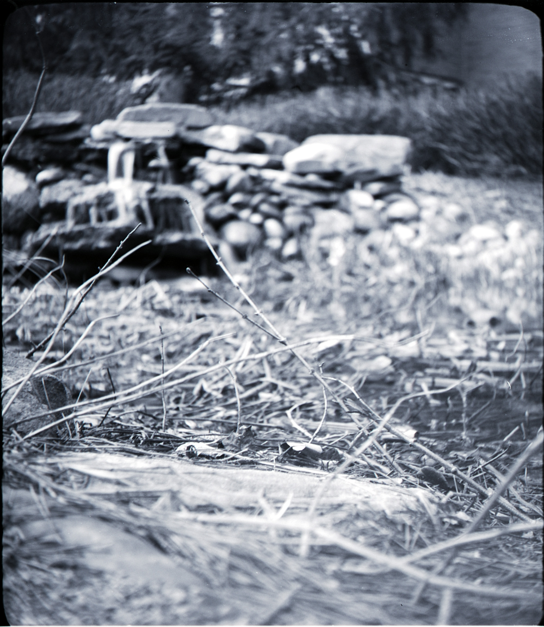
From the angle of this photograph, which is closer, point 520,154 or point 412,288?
point 412,288

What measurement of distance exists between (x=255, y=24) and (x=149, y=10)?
60cm

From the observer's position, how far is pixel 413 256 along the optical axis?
6.28ft

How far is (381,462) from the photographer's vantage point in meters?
0.62

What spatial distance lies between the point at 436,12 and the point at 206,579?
4.08 ft

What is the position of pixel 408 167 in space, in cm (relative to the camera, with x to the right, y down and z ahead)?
(69, -74, 260)

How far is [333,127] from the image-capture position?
7.95 ft

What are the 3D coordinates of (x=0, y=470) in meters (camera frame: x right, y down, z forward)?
(-0.24, 0.14, 0.46)

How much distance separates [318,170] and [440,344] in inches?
51.3

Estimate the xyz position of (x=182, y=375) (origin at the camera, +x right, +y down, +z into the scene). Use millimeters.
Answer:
(-176, 121, 995)

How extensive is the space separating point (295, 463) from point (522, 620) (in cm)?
27

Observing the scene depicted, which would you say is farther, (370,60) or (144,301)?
(370,60)

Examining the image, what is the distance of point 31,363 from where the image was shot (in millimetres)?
635

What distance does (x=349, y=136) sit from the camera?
246cm

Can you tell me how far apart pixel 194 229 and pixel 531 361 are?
129cm

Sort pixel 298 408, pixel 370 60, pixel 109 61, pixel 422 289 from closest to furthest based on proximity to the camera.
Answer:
pixel 298 408 → pixel 109 61 → pixel 422 289 → pixel 370 60

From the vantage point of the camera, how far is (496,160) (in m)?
2.34

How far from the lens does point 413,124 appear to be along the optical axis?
95.8 inches

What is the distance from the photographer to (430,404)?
3.06 feet

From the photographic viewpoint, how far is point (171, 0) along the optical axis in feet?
2.27

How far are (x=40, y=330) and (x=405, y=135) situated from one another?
2.02 meters

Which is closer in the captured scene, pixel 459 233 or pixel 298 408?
pixel 298 408

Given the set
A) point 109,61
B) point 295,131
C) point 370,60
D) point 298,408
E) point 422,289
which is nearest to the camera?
point 298,408
